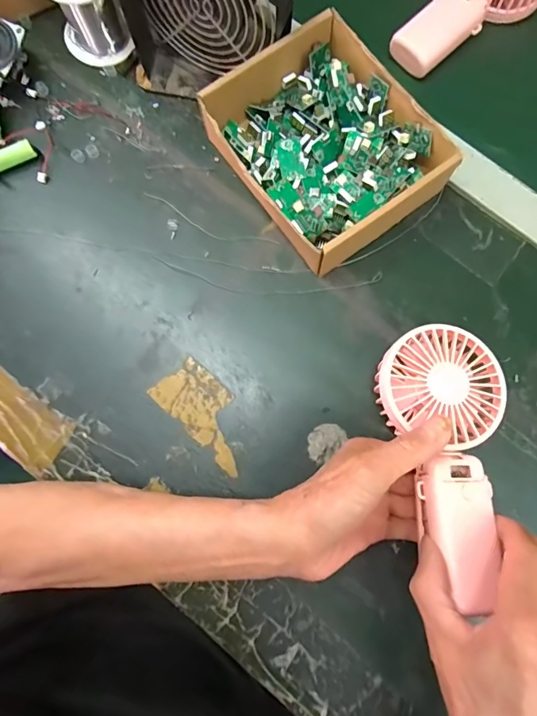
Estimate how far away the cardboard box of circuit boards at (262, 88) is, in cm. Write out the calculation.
Edge pixels: (262, 51), (397, 223)
True size ≈ 17.9 cm
Size in pixels = √((397 - 262)² + (223 - 51)²) = 219 px
Focal length ≈ 430 px
Depth = focal length × true size / size in pixels = 430 × 17.9 / 219 = 35.1 cm
